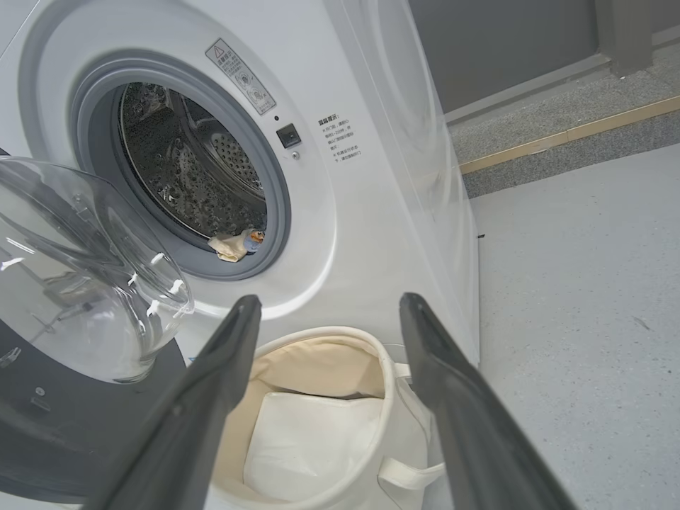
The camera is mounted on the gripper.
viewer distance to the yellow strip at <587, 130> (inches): 35
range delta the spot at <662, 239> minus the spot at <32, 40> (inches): 10
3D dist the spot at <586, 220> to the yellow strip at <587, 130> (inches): 10
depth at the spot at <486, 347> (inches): 25
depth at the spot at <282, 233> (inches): 19
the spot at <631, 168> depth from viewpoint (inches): 34
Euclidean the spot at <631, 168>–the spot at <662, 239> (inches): 11
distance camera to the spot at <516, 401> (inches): 21
